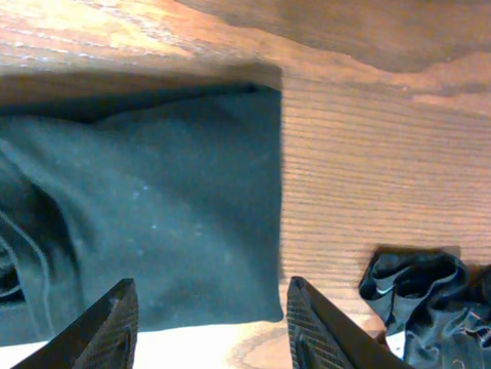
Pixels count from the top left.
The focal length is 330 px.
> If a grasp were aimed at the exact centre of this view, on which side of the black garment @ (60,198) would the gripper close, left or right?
right
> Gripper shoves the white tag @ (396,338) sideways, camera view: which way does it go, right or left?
right
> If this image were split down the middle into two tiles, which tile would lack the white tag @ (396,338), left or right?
left
